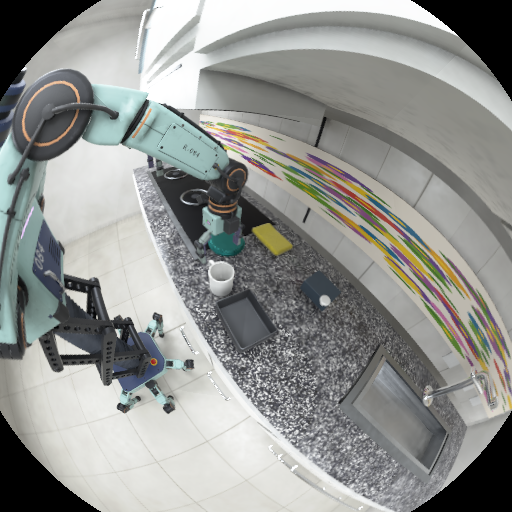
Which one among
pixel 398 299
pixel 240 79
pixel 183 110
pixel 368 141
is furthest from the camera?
pixel 183 110

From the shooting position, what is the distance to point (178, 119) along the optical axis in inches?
6.80

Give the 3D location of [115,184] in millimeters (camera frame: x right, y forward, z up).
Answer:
(-1757, 1650, 894)

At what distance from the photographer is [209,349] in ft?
1.630

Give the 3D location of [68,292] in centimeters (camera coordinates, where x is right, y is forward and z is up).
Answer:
(-201.8, 115.4, -39.3)

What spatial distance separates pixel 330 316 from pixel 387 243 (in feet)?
1.183

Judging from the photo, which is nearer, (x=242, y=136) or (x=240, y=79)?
(x=240, y=79)

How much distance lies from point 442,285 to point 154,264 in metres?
2.154

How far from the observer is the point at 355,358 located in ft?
1.609

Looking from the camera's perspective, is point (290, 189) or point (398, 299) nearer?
point (398, 299)

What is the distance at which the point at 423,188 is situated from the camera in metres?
0.390

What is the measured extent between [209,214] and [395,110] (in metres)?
0.404

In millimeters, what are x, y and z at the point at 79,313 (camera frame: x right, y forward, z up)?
(-612, 387, -199)

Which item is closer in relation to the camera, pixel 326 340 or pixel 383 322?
pixel 326 340

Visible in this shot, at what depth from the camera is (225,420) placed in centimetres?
87.9

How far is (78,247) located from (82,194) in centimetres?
69.5

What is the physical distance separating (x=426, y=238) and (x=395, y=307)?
34.8cm

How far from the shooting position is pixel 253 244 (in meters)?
0.783

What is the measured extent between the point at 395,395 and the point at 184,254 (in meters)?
1.113

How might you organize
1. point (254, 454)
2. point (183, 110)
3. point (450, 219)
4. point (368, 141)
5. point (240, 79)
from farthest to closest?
point (183, 110)
point (254, 454)
point (368, 141)
point (450, 219)
point (240, 79)

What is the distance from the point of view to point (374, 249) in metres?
0.626

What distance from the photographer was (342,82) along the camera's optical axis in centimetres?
14.4

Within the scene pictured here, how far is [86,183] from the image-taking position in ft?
4.412
